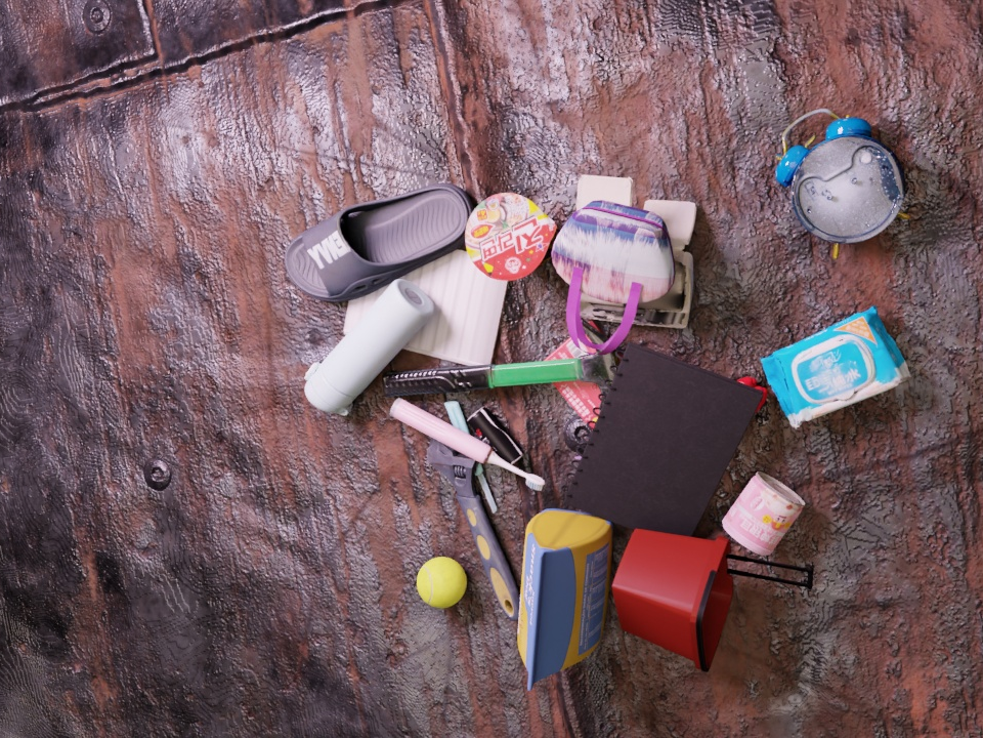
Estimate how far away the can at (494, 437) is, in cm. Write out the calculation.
Edge pixels: (470, 416), (525, 465)
Physical size ≈ 9.5 cm
Apparent size = √((525 - 470)² + (465 - 416)²) = 74 px
Focal length ≈ 940 px
Distance = focal length × physical size / apparent size = 940 × 9.5 / 74 = 120.7 cm
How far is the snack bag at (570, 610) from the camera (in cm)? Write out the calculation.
Edge pixels: (545, 509), (531, 688)
Physical size ≈ 21.2 cm
Apparent size = √((545 - 531)² + (688 - 509)²) = 180 px
Distance = focal length × physical size / apparent size = 940 × 21.2 / 180 = 110.7 cm
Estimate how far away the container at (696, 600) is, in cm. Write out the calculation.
Edge pixels: (635, 529), (810, 587)
Physical size ≈ 21.3 cm
Apparent size = √((810 - 635)² + (587 - 529)²) = 184 px
Distance = focal length × physical size / apparent size = 940 × 21.3 / 184 = 108.8 cm
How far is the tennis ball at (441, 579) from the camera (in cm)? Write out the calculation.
Edge pixels: (441, 556), (441, 609)
Physical size ≈ 6.9 cm
Apparent size = 609 - 556 = 53 px
Distance = focal length × physical size / apparent size = 940 × 6.9 / 53 = 122.4 cm
